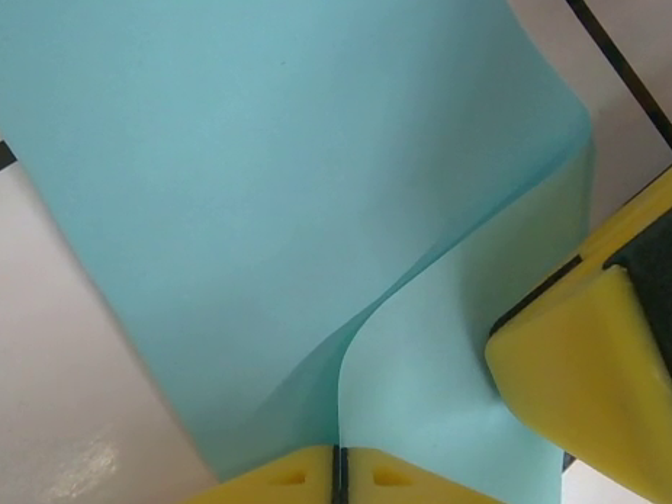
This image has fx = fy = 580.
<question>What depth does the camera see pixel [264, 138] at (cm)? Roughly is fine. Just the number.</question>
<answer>10</answer>
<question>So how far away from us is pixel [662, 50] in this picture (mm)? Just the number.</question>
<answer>125</answer>
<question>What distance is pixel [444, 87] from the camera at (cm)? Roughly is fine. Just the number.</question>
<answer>11</answer>
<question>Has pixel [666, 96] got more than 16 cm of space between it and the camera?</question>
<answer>Nope.</answer>
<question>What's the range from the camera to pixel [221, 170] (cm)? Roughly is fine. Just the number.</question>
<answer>10</answer>
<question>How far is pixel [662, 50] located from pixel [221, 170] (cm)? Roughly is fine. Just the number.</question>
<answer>10</answer>
